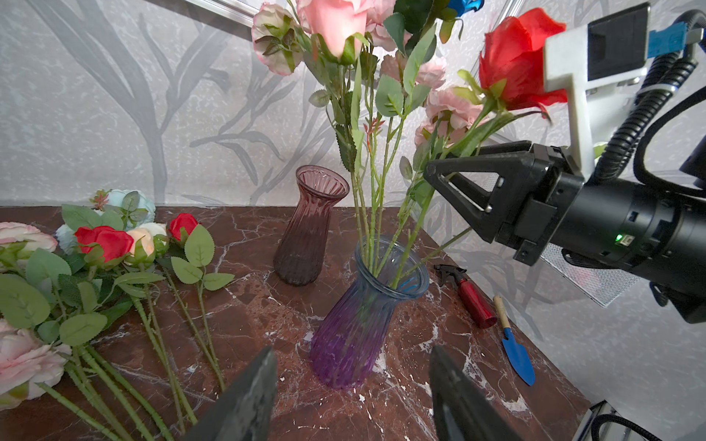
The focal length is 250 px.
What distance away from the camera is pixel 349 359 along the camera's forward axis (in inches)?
13.80

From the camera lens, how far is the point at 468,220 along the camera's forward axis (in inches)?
8.27

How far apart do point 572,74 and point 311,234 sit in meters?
0.39

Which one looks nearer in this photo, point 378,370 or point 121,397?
point 121,397

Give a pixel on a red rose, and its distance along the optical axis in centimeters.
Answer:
(516, 57), 17.5 centimeters

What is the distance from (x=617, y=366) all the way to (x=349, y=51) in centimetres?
82.0

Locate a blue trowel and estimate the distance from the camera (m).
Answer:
[516, 351], 0.582 m

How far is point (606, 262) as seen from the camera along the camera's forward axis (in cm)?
18.0

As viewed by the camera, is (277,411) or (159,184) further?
(159,184)

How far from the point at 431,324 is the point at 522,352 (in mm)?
235

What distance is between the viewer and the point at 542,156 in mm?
178

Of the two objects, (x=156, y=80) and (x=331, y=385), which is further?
(x=156, y=80)

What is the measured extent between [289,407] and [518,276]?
2.240 feet

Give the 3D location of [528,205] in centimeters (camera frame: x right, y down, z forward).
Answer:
(12.3, -0.9, 17.2)

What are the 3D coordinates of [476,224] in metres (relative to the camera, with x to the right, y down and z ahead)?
(0.104, 0.004, 0.206)

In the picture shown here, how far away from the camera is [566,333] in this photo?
62.7 centimetres

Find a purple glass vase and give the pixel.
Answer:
(351, 328)

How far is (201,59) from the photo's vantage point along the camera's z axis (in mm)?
469

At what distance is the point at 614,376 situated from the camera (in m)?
0.56

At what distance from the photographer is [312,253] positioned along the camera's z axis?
1.563ft
